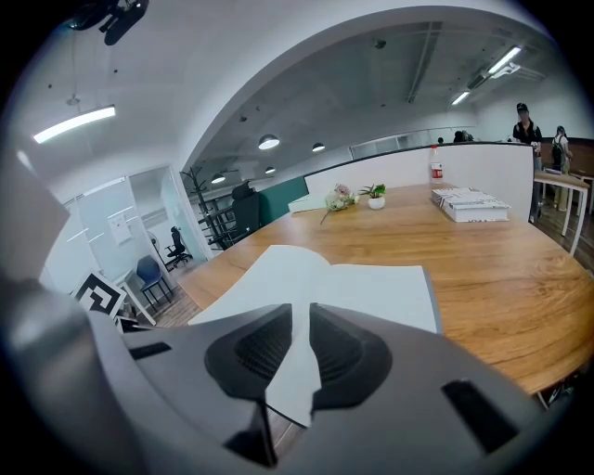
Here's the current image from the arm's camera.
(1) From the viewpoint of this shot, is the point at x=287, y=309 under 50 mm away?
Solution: No
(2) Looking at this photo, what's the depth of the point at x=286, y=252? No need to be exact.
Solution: 255 mm
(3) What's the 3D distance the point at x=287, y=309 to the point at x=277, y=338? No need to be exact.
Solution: 22 mm
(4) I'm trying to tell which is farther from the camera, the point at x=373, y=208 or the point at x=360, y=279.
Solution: The point at x=373, y=208
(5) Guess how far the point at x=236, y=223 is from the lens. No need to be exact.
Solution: 1573 mm
